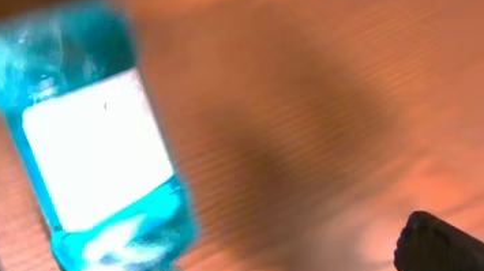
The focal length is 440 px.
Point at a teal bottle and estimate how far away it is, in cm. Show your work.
Position in the image: (53, 53)
Edge pixels: (35, 191), (166, 145)
Size in pixels = √((166 - 35)² + (191 - 145)²) = 139 px
Real size ≈ 6.6 cm
Distance from the camera = focal length × real size / size in pixels = 440 × 6.6 / 139 = 20.9 cm
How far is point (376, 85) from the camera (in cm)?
36.4
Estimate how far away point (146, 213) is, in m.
0.215
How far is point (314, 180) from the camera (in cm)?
32.1
